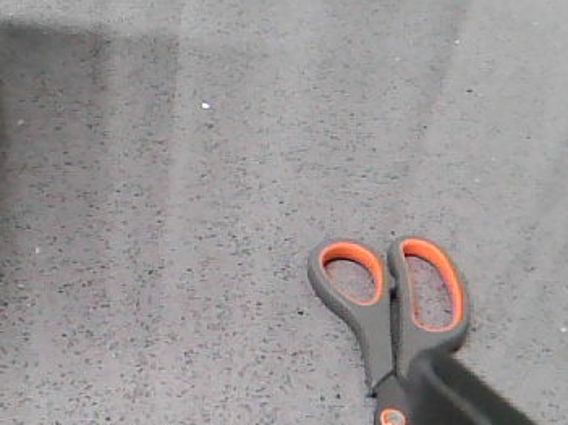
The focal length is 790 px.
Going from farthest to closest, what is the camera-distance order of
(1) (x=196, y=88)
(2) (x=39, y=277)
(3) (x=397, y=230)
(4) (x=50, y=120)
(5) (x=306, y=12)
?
(5) (x=306, y=12) > (1) (x=196, y=88) > (4) (x=50, y=120) > (3) (x=397, y=230) > (2) (x=39, y=277)

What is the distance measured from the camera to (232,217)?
1.412ft

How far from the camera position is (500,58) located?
23.91 inches

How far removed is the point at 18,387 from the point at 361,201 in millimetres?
217

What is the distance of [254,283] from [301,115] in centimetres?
15.7

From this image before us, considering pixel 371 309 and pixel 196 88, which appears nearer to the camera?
pixel 371 309

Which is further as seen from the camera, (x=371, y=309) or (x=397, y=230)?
(x=397, y=230)

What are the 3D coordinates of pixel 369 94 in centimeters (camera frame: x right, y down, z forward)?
(5.8, -8.0, 54.5)

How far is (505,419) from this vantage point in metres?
0.096

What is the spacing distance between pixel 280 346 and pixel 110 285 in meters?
0.087

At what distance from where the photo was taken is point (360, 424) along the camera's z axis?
0.344 meters

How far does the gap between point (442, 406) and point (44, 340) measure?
27.8 cm

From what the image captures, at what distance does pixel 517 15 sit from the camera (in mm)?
668

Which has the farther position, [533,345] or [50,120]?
[50,120]

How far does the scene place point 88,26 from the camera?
0.564 meters

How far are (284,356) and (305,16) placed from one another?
337 mm

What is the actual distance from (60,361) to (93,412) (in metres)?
0.031

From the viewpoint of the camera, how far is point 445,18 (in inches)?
25.48

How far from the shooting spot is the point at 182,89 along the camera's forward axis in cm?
51.9

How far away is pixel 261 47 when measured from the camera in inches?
22.67

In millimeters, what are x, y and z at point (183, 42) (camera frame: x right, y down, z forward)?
(-72, -123, 565)

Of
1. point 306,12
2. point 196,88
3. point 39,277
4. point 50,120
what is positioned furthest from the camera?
point 306,12

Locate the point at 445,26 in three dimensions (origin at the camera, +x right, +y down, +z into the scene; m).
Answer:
(0.126, -0.146, 0.637)
